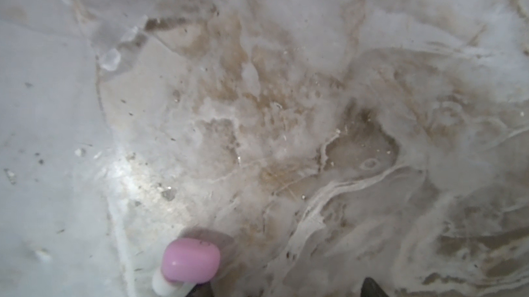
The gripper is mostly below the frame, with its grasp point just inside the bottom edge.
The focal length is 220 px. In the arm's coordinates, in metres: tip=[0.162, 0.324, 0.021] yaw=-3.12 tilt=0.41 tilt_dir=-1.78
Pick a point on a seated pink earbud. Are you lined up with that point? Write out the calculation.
Seated pink earbud: at (191, 258)
Where the gripper would land: (283, 281)
Offset right in the picture ≈ -0.038 m
Offset up in the picture ≈ 0.018 m
Picture right, in the arm's axes = (cos(yaw), sin(yaw)) = (cos(-3.12), sin(-3.12)) = (-1.000, -0.022)
Picture up, in the arm's axes = (-sin(yaw), cos(yaw)) = (0.022, -1.000)
Move = offset right × picture right + offset up × picture up = -0.038 × (-1.000, -0.022) + 0.018 × (0.022, -1.000) = (0.038, -0.017) m
Target = tip + move = (0.162, 0.324) + (0.038, -0.017) = (0.200, 0.307) m
Distance to move = √(0.038² + (-0.017)²) = 0.042 m
Lined up (within 0.02 m)? 0.042 ≥ 0.02, so no
